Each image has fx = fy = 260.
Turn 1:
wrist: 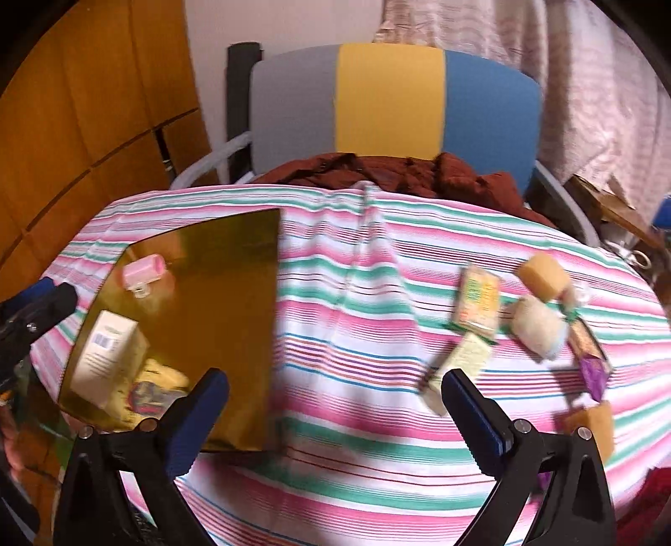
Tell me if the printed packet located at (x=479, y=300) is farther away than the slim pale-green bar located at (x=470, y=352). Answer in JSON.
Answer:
{"estimate": true}
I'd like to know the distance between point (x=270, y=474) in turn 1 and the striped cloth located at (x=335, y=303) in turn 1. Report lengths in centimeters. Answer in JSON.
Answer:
{"estimate_cm": 17.9}
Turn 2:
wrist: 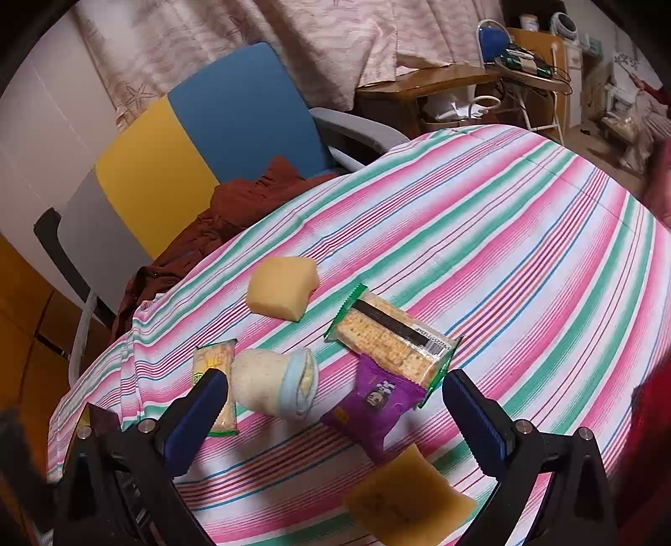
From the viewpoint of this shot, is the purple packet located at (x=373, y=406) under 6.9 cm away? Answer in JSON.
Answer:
{"estimate": false}
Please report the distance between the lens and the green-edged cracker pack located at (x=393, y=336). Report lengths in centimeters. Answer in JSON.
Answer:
{"estimate_cm": 19.3}
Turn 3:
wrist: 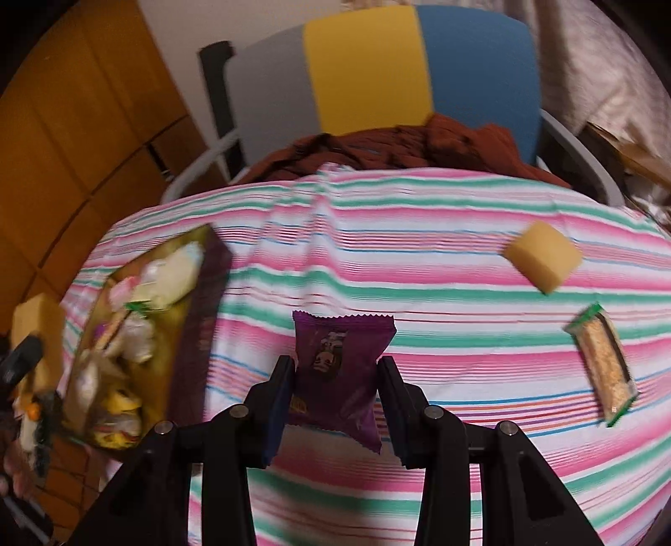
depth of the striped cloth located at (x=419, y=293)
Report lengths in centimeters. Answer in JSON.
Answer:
{"estimate_cm": 22.6}
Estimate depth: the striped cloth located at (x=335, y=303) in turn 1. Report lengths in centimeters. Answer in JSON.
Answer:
{"estimate_cm": 27.1}
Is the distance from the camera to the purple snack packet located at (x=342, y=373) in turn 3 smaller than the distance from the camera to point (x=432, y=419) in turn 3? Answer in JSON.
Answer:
{"estimate": false}
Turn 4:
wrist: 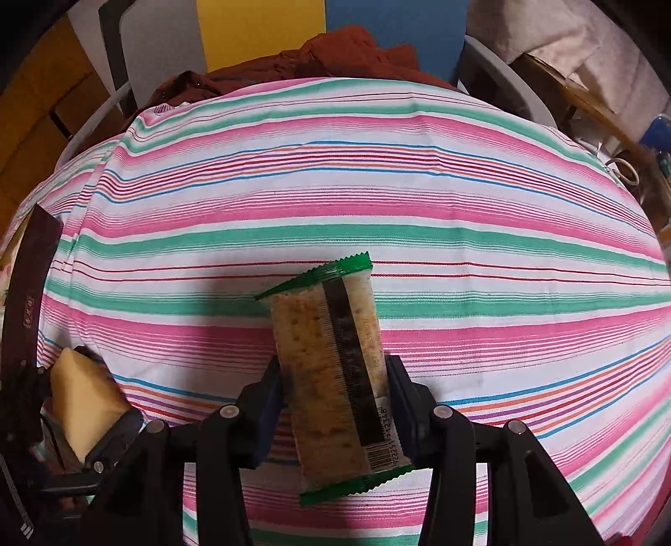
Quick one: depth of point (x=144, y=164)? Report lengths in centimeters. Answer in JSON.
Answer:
{"estimate_cm": 18.3}
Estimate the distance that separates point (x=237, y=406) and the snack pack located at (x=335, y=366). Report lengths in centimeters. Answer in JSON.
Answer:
{"estimate_cm": 4.2}
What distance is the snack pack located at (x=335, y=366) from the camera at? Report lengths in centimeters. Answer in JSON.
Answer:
{"estimate_cm": 10.2}
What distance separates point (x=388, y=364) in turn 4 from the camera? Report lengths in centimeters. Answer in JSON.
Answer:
{"estimate_cm": 10.6}
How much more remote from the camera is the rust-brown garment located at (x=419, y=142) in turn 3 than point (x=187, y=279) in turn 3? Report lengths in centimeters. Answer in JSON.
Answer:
{"estimate_cm": 26.4}
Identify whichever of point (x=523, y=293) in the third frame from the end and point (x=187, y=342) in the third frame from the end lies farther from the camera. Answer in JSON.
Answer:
{"estimate": "point (x=187, y=342) in the third frame from the end"}
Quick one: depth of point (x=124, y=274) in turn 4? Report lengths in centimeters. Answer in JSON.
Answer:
{"estimate_cm": 14.4}
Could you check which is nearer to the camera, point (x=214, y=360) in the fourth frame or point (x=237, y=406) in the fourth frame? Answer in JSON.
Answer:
{"estimate": "point (x=237, y=406) in the fourth frame"}
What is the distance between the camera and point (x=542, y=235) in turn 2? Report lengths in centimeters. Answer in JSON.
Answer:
{"estimate_cm": 20.4}
